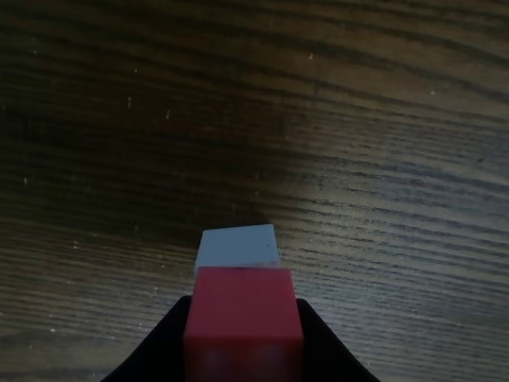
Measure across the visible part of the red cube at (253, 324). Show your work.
Real size ~ 2.6 cm
Edges: (187, 324), (300, 324)
Size in the image = 300 - 187 = 113 px
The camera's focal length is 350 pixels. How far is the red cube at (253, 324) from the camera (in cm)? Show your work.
Depth = focal length * real size / size in the image = 350 * 2.6 / 113 = 8.1 cm
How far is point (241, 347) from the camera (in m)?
0.074
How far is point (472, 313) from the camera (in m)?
0.137
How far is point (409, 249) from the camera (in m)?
0.129
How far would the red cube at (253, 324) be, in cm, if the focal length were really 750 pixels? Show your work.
Depth = focal length * real size / size in the image = 750 * 2.6 / 113 = 17.3 cm
